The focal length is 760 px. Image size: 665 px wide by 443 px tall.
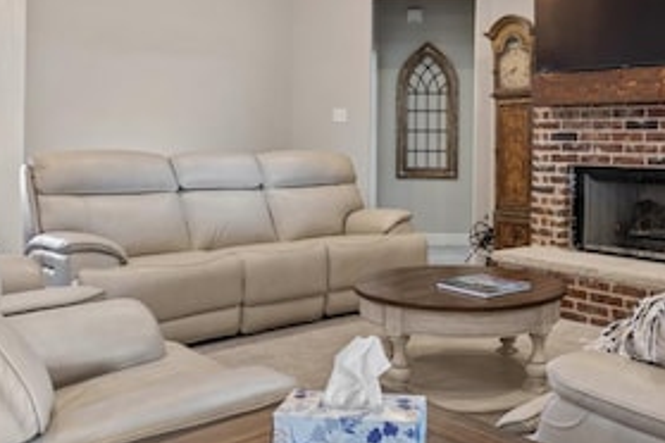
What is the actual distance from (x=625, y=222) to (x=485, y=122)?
183 cm

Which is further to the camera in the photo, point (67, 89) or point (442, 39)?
point (442, 39)

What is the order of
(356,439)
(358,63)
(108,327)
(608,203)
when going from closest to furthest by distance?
(356,439)
(108,327)
(608,203)
(358,63)

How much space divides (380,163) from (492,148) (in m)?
1.59

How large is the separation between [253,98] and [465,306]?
3794 millimetres

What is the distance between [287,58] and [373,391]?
17.7 ft

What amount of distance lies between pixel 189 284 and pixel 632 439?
277 centimetres

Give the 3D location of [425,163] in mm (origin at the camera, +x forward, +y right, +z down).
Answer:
(7285, 924, -575)

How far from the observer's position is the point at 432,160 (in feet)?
23.8

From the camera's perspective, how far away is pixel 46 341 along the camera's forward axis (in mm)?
2036

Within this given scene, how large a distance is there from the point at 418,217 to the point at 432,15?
6.46 feet

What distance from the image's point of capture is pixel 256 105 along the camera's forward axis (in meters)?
6.18

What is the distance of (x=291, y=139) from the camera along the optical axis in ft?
21.1

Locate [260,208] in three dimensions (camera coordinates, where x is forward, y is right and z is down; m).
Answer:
(4.82, -0.41, -0.09)

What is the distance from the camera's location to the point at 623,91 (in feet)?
13.5

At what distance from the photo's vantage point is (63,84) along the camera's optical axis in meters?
5.25

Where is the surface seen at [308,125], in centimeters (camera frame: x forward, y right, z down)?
(636, -17, -81)

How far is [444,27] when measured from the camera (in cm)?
713

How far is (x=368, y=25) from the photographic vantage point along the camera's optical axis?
20.1ft

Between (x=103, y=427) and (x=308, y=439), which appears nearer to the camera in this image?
(x=308, y=439)

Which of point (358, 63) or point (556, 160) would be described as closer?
point (556, 160)

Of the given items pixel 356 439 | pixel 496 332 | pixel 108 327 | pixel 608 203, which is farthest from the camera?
pixel 608 203

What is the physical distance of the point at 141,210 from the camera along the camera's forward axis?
4.43 meters
